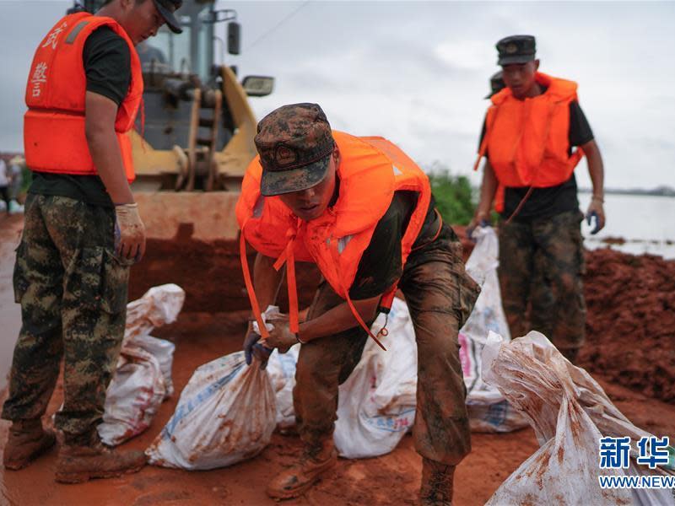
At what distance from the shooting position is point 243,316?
18.0ft

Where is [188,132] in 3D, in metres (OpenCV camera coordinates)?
(-1.24, -1.01, 5.30)

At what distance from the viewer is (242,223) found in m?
2.28

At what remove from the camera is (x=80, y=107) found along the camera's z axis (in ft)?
8.19

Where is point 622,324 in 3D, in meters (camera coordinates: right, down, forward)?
(2.15, 0.54, 4.71)

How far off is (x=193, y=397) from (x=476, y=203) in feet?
30.1

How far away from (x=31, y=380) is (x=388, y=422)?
1.60 m

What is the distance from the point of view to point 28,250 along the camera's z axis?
8.67 feet

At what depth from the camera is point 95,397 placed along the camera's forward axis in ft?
8.81

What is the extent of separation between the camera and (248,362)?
8.71 ft

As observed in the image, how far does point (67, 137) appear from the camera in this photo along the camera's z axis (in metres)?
2.53

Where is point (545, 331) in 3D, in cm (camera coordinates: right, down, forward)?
(125, 47, 375)

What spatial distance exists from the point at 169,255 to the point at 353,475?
6.39 feet

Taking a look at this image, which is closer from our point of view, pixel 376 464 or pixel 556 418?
pixel 556 418

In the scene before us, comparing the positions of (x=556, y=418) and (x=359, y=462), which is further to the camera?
(x=359, y=462)

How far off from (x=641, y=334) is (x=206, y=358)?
10.2 ft

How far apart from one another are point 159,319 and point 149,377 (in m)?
0.29

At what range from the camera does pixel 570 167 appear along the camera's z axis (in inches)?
142

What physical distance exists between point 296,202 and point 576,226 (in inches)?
86.3

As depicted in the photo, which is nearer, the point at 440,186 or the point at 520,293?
the point at 520,293

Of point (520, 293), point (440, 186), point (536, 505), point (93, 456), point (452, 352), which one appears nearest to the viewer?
point (536, 505)

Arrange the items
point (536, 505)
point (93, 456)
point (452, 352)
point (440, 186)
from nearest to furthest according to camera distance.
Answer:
1. point (536, 505)
2. point (452, 352)
3. point (93, 456)
4. point (440, 186)

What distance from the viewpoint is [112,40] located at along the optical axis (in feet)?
8.09
